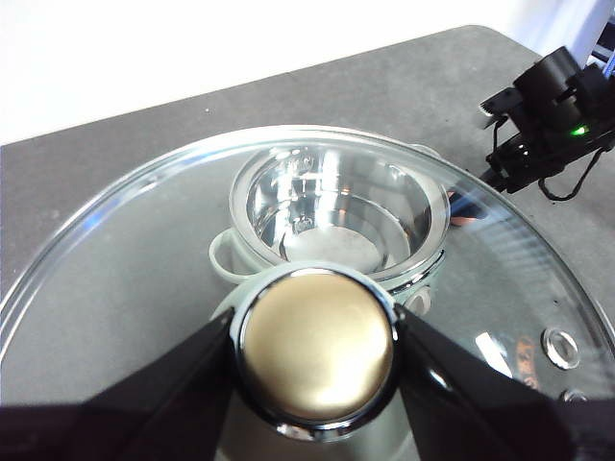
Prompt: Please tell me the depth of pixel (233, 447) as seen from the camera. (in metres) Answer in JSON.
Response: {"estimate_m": 0.11}

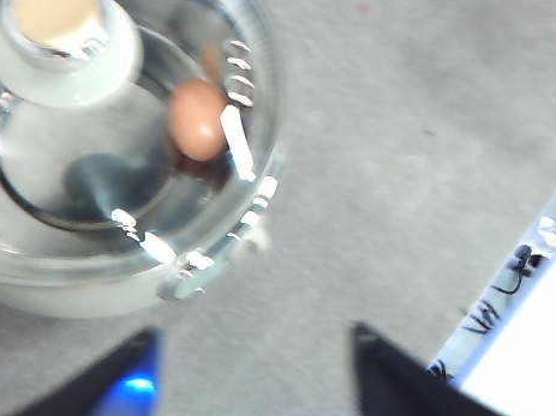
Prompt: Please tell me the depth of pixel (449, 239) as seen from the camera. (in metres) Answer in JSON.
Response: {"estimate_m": 0.48}

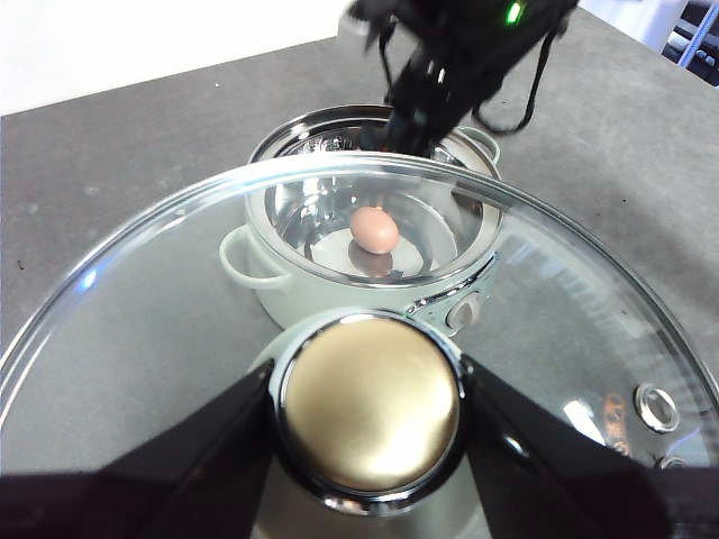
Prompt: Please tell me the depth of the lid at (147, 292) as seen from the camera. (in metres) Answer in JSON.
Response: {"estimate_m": 0.53}

